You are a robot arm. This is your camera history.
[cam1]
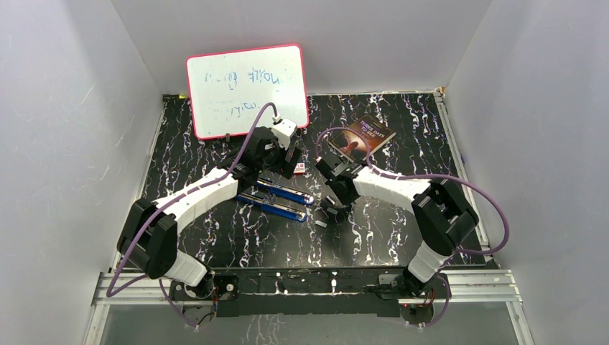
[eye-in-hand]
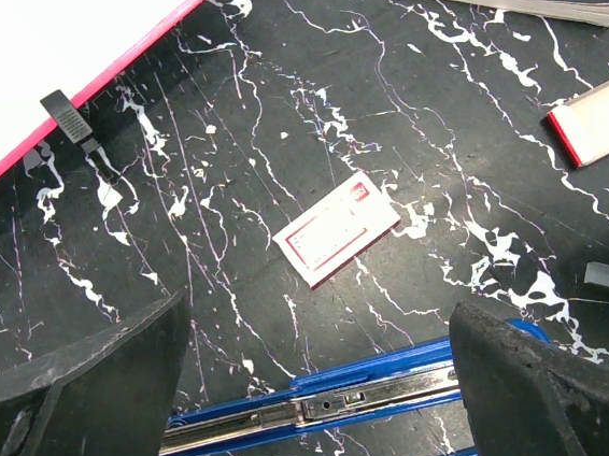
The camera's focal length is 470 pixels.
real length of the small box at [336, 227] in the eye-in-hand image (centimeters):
7
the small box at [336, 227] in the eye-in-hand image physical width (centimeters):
4
